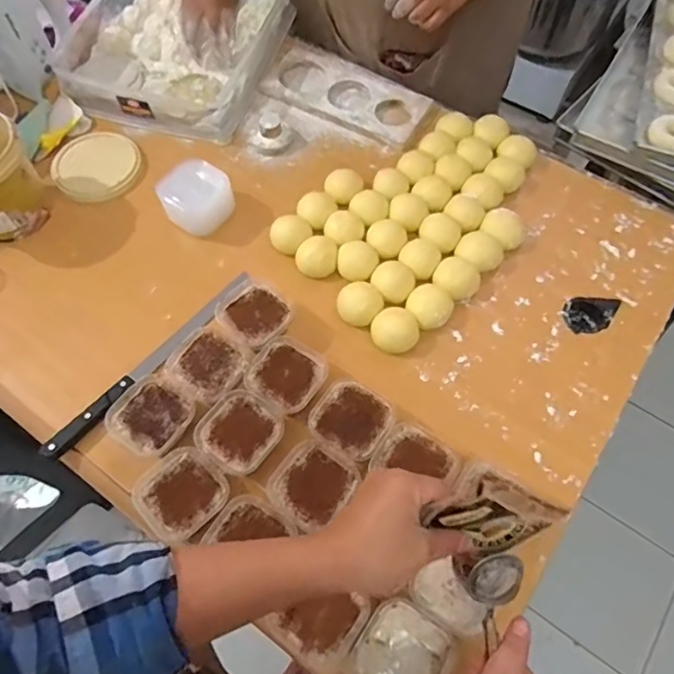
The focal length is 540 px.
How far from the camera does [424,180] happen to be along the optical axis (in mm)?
749

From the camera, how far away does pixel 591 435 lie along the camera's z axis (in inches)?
23.39

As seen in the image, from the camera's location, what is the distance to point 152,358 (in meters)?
0.65

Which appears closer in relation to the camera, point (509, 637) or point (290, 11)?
point (509, 637)

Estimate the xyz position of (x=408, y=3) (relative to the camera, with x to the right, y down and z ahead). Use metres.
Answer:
(0.100, -0.465, 0.749)

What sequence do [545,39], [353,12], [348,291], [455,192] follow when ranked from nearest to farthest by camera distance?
[348,291], [455,192], [353,12], [545,39]

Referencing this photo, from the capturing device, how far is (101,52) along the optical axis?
0.86 meters

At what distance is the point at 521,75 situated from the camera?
1.71m

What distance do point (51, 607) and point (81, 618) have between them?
0.056ft

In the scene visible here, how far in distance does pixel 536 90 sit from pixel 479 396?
4.917 ft

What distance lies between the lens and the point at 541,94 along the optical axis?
5.741 ft

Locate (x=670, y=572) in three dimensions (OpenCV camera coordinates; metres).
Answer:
(0.762, 0.538, 1.224)

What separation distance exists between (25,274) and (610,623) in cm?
143.7

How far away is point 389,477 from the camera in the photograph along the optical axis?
0.37m

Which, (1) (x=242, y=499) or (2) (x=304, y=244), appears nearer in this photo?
(1) (x=242, y=499)

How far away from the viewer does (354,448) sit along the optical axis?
553mm

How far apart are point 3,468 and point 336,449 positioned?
697 mm

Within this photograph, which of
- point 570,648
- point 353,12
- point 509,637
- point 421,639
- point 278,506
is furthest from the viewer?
point 570,648

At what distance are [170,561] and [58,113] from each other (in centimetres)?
76.2

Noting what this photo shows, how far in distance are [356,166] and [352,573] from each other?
585 mm

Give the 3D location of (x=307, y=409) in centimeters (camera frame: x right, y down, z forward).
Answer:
(-3.2, 7.7, 57.2)

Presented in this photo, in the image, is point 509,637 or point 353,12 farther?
point 353,12

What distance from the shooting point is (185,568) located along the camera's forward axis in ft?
1.06
